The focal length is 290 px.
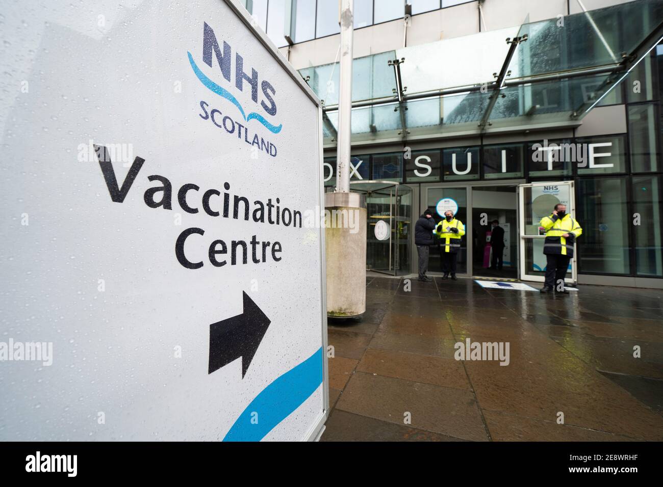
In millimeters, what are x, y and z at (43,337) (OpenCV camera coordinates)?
(-547, 180, 547)

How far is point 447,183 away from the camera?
8.59m

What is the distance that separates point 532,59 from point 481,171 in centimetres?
299

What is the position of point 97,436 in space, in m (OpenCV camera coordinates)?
(-0.52, 0.42, 0.63)

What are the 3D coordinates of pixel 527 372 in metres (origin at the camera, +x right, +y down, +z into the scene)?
(1.75, 1.15, 2.57)

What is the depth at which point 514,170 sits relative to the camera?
8109mm

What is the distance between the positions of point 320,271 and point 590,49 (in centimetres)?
727

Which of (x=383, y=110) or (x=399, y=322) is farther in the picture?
(x=383, y=110)

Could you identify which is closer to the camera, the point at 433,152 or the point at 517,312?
the point at 517,312

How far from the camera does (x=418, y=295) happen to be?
228 inches

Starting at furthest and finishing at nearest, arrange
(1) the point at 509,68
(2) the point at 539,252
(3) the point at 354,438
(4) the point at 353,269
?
(2) the point at 539,252, (1) the point at 509,68, (4) the point at 353,269, (3) the point at 354,438

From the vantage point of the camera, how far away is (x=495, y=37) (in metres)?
5.49

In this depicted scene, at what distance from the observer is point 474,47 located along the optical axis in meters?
5.75

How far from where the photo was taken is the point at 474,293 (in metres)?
6.07

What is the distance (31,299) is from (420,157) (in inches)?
372

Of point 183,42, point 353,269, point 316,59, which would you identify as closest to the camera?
point 183,42

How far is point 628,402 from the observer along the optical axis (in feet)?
6.95

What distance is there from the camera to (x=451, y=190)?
28.2 feet

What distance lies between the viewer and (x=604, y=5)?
7438 mm

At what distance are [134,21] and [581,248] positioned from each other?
9890 millimetres

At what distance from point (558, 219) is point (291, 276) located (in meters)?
6.81

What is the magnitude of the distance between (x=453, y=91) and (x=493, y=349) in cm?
599

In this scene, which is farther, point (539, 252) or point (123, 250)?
point (539, 252)
